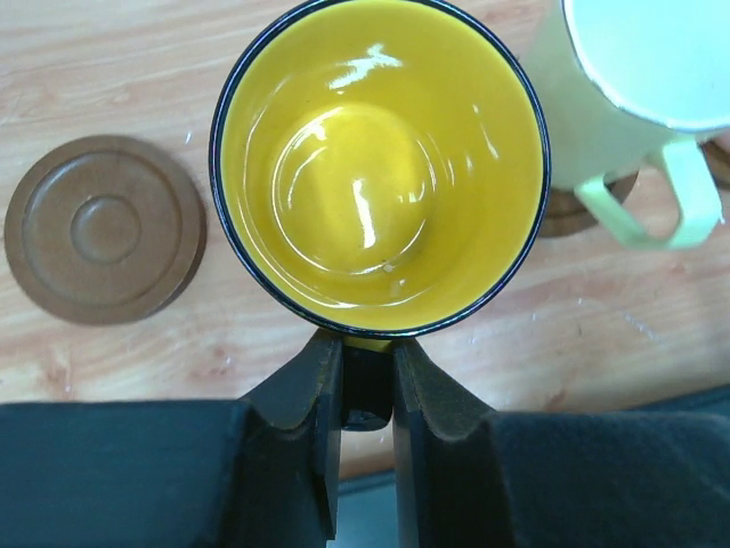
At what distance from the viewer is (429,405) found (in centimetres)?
8.1

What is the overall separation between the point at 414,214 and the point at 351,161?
26mm

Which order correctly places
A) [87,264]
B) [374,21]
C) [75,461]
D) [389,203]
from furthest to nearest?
[87,264] > [389,203] > [374,21] > [75,461]

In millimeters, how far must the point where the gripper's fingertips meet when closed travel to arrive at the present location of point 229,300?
135

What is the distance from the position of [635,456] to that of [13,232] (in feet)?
1.026

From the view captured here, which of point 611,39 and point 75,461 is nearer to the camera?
point 75,461

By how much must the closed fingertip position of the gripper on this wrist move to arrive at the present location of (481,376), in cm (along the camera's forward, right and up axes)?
(10.7, 6.4, -3.8)

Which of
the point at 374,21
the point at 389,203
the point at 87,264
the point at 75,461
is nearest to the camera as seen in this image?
the point at 75,461

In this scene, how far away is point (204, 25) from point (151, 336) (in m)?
0.191

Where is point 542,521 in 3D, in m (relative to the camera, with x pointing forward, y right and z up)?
(0.030, 0.012, -0.017)

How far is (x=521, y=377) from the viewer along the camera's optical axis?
0.841 ft

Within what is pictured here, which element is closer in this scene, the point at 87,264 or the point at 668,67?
the point at 668,67

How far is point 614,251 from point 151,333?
27.6cm

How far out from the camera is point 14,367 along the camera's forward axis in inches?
9.86

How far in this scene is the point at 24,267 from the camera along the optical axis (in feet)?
0.810

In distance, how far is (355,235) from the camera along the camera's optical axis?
0.143 metres

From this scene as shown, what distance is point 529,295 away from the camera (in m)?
0.261

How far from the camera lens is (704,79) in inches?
5.78

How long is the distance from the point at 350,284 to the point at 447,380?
0.178ft

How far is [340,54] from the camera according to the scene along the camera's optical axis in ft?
0.400

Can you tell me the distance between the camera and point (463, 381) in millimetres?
256

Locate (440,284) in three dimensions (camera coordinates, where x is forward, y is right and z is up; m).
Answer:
(0.131, 0.020, -0.002)

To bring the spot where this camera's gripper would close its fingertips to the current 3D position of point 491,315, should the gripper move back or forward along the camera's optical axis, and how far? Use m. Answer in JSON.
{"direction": "forward", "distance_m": 0.110}

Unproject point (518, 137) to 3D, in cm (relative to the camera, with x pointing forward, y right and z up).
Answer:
(12.3, 4.1, 3.9)

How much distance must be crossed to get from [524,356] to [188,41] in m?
0.277

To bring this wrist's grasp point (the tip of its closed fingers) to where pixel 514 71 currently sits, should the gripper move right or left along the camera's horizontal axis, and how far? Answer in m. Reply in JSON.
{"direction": "right", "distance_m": 0.037}

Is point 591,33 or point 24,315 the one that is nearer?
point 591,33
